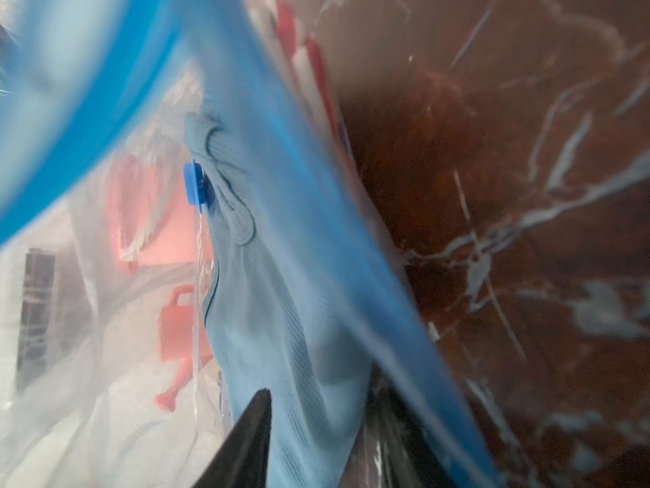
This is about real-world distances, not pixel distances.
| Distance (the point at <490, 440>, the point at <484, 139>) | 6.6 cm. |
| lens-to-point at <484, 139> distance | 6.6 cm. |
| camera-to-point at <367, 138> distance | 11.0 cm. |
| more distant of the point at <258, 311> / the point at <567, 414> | The point at <258, 311>. |
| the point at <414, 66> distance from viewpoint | 8.7 cm. |
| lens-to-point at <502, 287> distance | 6.2 cm. |
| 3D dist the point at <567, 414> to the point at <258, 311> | 11.6 cm. |
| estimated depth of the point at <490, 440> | 6.4 cm. |
